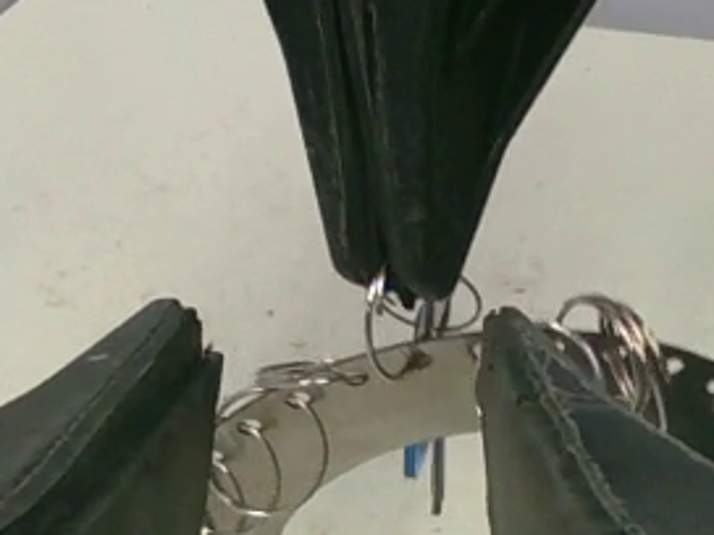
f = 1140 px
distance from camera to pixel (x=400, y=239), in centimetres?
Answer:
It's about 17.3 centimetres away.
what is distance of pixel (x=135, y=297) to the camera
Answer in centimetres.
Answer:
Around 62.8 centimetres.
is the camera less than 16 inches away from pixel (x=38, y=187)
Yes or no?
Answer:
No.
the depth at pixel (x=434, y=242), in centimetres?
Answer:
17.2 centimetres from the camera.
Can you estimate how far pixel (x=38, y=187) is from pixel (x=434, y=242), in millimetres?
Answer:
That's roughly 586 millimetres.
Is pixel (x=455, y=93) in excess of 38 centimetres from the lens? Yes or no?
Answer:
No.
